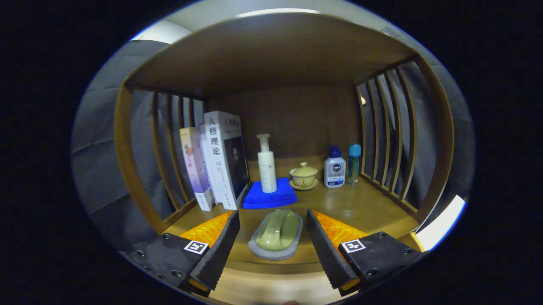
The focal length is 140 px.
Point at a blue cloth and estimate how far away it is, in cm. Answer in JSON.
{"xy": [259, 199], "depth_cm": 31.9}
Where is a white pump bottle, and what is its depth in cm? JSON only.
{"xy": [266, 163], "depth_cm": 35.2}
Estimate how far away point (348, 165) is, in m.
0.37
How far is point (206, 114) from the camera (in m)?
0.26
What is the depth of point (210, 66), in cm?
19.0
